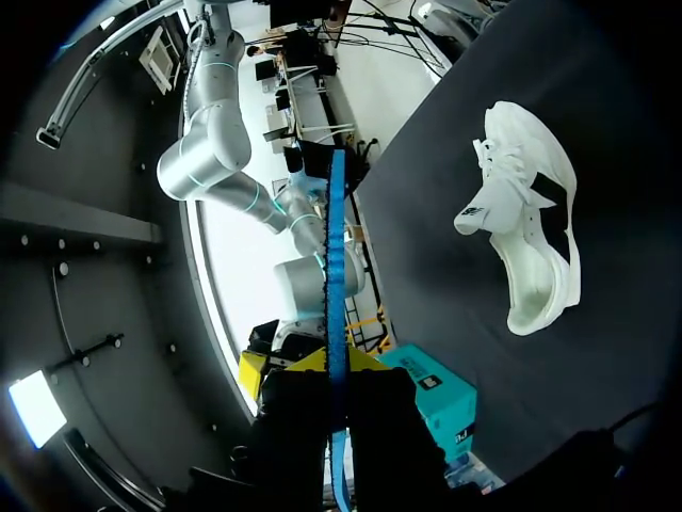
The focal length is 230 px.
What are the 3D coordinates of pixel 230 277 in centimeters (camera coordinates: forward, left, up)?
(307.9, 161.5, -24.2)

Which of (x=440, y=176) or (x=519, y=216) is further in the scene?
(x=440, y=176)

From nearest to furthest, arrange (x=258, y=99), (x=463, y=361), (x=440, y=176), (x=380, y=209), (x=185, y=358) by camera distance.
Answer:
(x=440, y=176) → (x=463, y=361) → (x=380, y=209) → (x=185, y=358) → (x=258, y=99)

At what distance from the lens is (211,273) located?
9.906 ft

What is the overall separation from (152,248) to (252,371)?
10.879 feet

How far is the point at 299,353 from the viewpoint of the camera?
22.5 cm

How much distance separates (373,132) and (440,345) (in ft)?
7.795

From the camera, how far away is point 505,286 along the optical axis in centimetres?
31.7

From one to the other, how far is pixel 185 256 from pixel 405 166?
3.069 meters

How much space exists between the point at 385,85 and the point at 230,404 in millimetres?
4635

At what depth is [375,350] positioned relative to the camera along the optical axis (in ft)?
9.713

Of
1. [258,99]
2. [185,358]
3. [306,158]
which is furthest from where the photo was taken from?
[258,99]

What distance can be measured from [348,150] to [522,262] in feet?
7.773

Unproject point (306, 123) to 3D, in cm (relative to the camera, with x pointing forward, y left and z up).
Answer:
(320.1, 54.3, 229.1)

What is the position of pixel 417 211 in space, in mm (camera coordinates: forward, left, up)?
(560, -206, 132)

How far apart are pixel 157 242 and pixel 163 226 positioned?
0.333m

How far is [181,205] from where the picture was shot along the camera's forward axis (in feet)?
8.365

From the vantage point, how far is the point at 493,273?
1.123ft

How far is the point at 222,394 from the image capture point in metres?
2.706

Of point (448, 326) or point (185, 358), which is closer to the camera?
point (448, 326)

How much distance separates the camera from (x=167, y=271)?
2.510m

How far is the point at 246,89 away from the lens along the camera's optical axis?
3.040 m

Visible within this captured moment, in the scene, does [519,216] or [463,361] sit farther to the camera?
[463,361]
